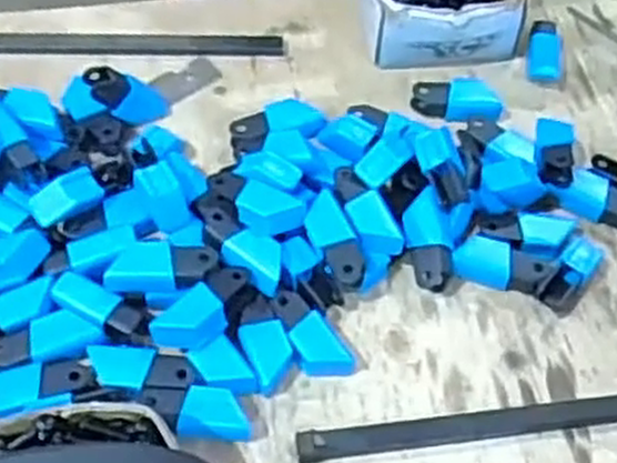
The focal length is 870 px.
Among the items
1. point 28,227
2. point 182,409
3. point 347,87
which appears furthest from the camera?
point 347,87

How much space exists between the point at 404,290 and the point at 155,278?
207mm

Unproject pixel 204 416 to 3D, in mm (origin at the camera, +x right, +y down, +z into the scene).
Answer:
(-76, 136, 650)

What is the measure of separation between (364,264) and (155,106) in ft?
0.884

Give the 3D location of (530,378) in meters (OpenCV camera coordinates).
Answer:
(0.180, 0.118, 0.699)

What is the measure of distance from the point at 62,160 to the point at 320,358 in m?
0.290

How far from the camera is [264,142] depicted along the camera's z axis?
0.764 metres

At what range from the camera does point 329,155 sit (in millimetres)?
805

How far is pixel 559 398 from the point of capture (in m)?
0.688

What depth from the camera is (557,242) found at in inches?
29.44

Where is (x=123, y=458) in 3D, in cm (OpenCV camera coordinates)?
(-7.5, 9.2, 36.1)

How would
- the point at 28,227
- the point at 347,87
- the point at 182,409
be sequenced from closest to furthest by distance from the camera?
the point at 182,409, the point at 28,227, the point at 347,87

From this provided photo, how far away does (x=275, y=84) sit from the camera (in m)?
0.864

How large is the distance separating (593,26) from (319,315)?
0.489 metres

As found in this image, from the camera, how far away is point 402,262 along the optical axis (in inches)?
29.61

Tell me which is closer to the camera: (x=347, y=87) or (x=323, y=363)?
(x=323, y=363)

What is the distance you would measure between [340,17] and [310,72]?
8.7 cm

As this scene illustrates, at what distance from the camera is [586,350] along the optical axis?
0.710 meters

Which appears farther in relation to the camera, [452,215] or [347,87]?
[347,87]

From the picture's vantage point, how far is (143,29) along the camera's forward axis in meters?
0.895

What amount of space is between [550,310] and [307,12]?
0.410 m

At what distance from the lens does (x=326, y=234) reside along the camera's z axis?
2.346 feet

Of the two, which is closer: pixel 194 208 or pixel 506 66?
pixel 194 208
